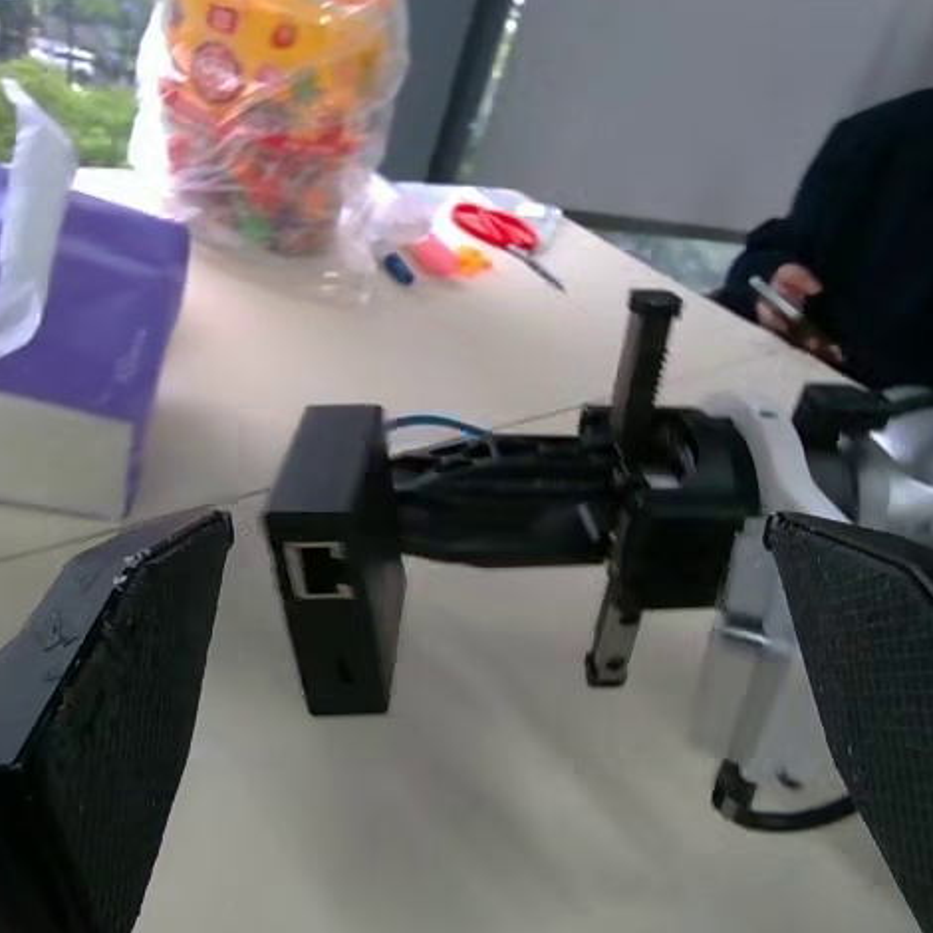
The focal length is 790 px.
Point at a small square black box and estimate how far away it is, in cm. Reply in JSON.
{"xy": [334, 503], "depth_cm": 15.0}
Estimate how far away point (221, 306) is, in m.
0.429
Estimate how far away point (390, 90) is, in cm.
49.1
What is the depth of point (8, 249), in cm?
23.2
